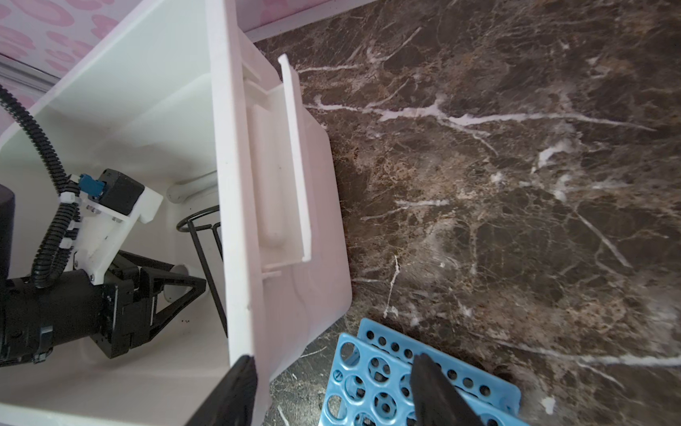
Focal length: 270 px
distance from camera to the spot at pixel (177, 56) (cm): 19
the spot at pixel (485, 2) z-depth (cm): 25
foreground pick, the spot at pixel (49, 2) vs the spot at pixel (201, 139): spot at pixel (201, 139)
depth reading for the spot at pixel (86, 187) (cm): 22
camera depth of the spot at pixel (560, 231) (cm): 21
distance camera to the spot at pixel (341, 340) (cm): 21
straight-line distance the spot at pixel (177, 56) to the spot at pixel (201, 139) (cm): 11
